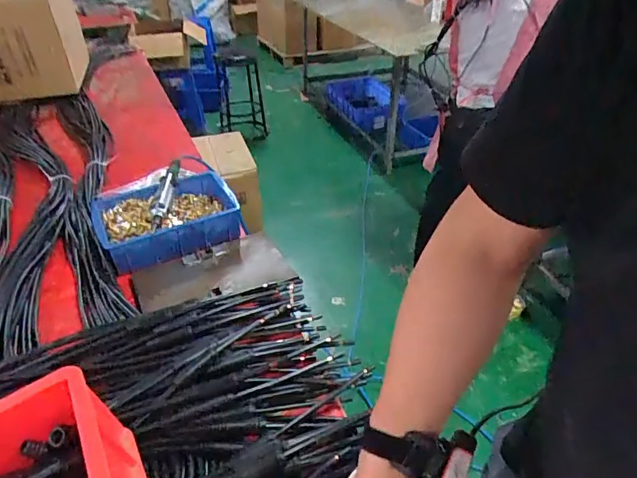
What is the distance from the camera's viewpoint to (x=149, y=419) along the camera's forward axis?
0.615 meters

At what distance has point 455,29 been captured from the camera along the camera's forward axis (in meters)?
1.466

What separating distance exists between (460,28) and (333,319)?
4.190 ft

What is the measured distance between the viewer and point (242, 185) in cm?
237.1

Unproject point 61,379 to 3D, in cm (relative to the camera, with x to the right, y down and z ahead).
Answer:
(-26.9, 14.7, 48.5)

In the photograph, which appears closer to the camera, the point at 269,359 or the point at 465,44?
the point at 269,359

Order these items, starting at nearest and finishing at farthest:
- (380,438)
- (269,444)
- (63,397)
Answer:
(380,438)
(63,397)
(269,444)

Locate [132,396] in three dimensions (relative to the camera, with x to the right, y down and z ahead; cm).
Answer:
(-26.0, 22.1, 64.9)

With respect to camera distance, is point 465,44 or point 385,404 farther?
point 465,44

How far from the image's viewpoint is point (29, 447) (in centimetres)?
46.7

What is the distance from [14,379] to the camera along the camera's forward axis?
706 mm

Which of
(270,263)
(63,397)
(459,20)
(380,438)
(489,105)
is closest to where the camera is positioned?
(380,438)

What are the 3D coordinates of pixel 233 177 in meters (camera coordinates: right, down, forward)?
(-0.429, -0.309, 2.342)

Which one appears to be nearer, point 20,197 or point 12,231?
point 12,231

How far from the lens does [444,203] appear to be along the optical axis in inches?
72.08

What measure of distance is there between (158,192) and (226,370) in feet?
1.790

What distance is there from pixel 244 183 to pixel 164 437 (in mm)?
1852

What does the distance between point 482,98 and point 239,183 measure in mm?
1230

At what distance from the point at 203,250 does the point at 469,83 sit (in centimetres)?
109.5

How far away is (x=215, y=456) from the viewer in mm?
623

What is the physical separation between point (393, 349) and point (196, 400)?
1.081ft

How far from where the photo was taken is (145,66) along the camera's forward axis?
6.354 ft

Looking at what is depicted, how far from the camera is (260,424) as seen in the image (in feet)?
2.104
